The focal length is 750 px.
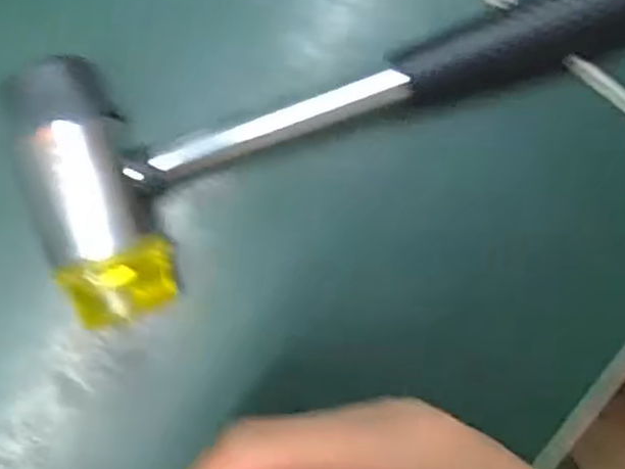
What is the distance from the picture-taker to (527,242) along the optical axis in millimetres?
270

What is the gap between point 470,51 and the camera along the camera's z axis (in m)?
0.246

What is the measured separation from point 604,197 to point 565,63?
48mm

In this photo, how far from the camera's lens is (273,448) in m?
0.197

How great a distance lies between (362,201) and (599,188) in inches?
3.18

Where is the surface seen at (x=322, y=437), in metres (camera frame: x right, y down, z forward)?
(0.002, 0.054, 0.197)

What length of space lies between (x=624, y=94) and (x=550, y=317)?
0.078 meters

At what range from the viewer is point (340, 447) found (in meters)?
0.193

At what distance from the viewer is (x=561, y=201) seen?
0.878 ft

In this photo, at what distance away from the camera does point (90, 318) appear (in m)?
0.218

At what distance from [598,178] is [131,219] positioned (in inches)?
6.25

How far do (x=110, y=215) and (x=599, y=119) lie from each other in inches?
6.49

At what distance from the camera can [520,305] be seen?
0.893 feet

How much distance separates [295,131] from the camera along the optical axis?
24.0 centimetres

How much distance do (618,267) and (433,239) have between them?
63mm

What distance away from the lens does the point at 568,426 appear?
0.863 ft

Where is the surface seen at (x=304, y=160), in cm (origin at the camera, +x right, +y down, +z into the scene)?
(-0.4, -2.5, 26.0)

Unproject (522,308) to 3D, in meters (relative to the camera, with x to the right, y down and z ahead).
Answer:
(0.073, 0.027, 0.272)
